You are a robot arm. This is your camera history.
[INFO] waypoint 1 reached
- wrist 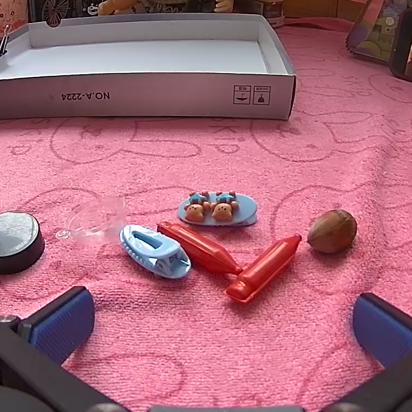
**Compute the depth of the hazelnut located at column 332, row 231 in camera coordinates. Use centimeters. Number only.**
17.9

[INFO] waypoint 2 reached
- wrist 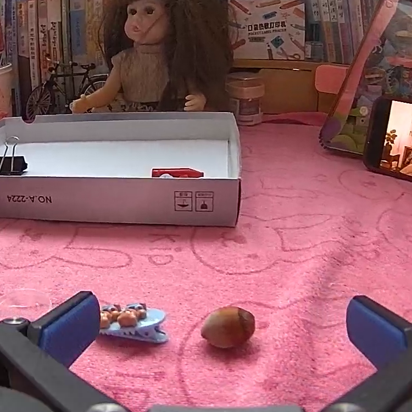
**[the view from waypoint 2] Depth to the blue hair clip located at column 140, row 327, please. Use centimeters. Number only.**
17.0

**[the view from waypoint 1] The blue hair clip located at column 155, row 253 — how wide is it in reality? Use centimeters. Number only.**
1.7

